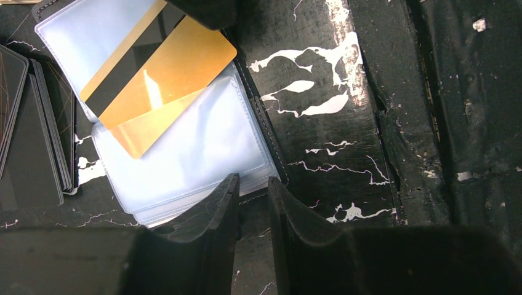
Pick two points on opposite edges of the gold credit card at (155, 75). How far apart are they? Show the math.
Physical size: about 5.3 cm
Endpoints: (121, 43), (188, 106)
Apparent size = sqrt((188 - 121)^2 + (106 - 43)^2) = 92 px
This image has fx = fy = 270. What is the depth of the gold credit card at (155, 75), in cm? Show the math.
Distance = focal length * physical size / apparent size = 270 * 5.3 / 92 = 15.6 cm
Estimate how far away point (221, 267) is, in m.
0.09
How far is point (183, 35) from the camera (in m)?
0.14
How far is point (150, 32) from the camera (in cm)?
14.6
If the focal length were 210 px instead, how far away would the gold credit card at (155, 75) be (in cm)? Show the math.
Distance = focal length * physical size / apparent size = 210 * 5.3 / 92 = 12.1 cm
